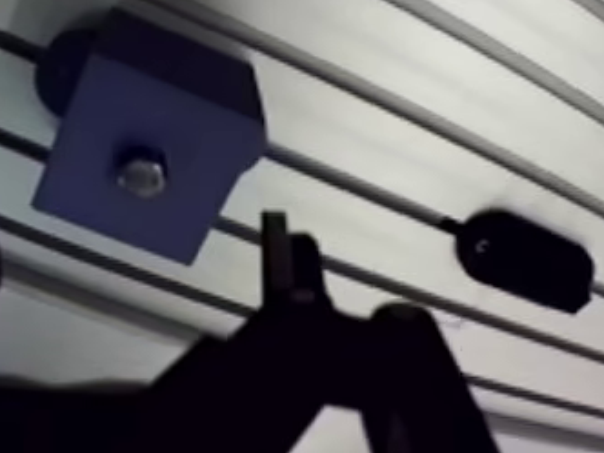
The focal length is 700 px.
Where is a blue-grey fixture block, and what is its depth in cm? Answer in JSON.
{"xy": [161, 133], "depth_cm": 27.4}
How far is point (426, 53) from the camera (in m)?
0.34
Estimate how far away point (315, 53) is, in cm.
33.6
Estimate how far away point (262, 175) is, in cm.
36.6
